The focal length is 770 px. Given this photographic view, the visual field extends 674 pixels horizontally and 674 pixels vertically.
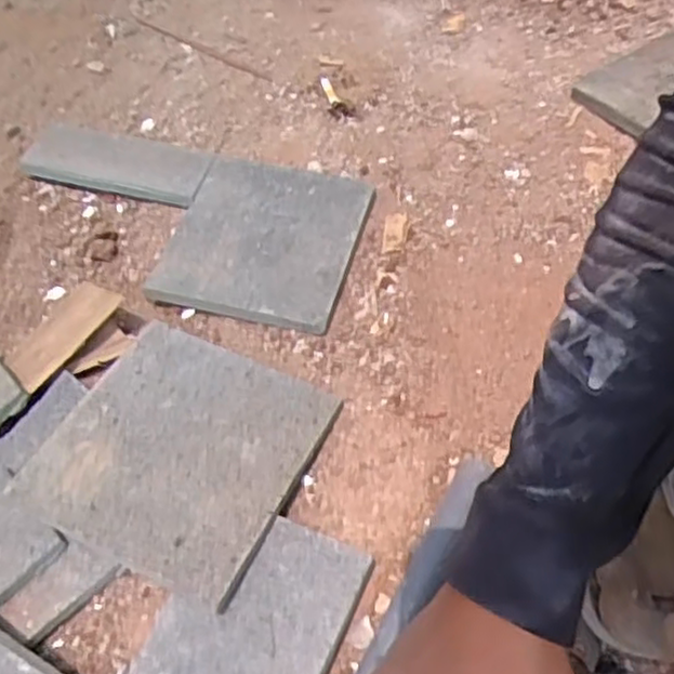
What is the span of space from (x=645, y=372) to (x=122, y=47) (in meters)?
0.67

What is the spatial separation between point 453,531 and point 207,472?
6.02 inches

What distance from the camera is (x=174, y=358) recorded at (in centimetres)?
52.9

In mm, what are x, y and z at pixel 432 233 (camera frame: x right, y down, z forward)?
(76, -82, 612)

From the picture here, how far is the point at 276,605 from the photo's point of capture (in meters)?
0.44

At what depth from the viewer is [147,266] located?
0.60 m

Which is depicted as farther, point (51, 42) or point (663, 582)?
point (51, 42)

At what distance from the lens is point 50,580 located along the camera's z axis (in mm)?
454

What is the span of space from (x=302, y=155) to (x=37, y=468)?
0.34 m

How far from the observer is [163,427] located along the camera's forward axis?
49.4cm

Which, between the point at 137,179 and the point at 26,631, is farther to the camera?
the point at 137,179

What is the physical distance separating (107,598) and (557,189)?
1.492 ft

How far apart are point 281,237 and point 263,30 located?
31.0 centimetres

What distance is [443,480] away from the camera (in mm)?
492

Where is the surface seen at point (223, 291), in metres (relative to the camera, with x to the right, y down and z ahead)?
(-0.083, -0.033, 0.561)

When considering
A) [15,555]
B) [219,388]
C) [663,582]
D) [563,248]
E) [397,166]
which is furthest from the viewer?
[397,166]

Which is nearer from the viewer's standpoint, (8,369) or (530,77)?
(8,369)

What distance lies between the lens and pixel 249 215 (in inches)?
23.85

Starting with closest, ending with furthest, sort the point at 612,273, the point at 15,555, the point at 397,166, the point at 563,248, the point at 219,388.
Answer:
1. the point at 612,273
2. the point at 15,555
3. the point at 219,388
4. the point at 563,248
5. the point at 397,166

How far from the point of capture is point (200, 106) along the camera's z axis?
0.71 m

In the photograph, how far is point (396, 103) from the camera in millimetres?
704

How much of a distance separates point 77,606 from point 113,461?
8.6cm

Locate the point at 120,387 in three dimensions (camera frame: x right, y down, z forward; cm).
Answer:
(-14.3, 3.4, 51.0)
